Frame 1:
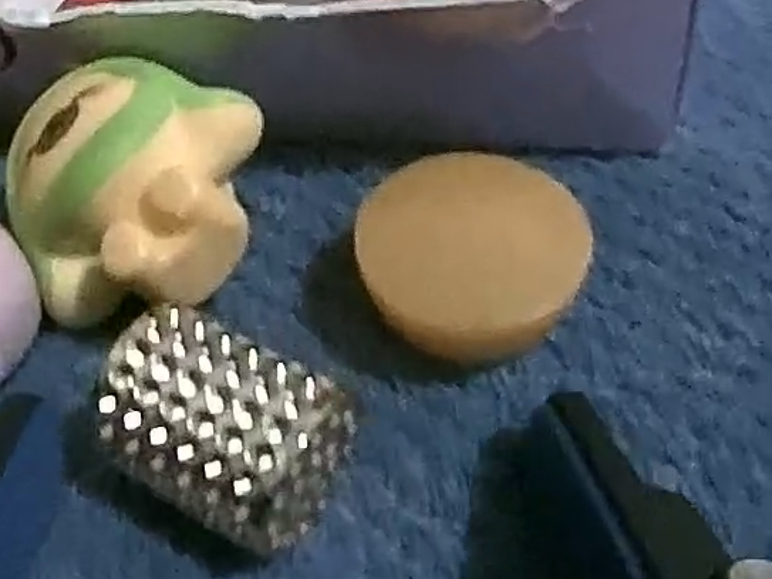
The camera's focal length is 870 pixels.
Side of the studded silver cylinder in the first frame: left.
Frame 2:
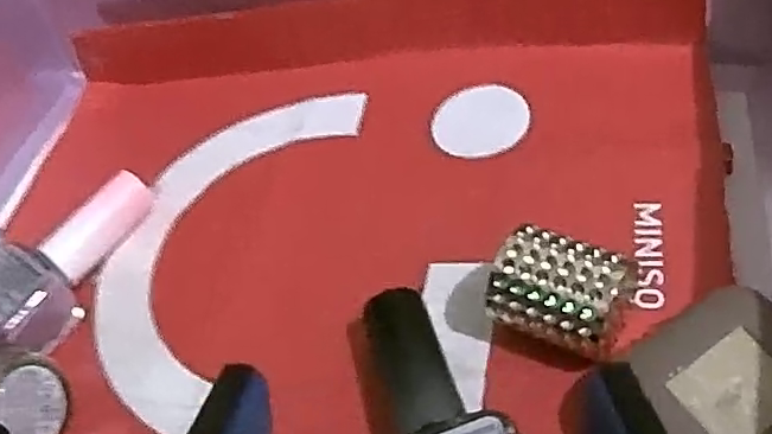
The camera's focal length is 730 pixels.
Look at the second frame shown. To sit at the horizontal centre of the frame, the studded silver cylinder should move left.
